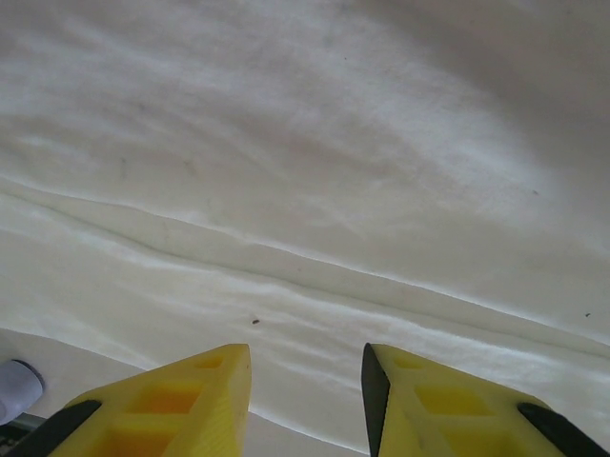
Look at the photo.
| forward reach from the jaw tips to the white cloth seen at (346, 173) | 8.5 cm |
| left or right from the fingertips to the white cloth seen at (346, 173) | right |
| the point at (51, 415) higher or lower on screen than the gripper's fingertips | lower |
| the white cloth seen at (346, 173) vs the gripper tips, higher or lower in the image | higher |
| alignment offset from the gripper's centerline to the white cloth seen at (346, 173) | 1.6 cm to the right, then 2.1 cm up |
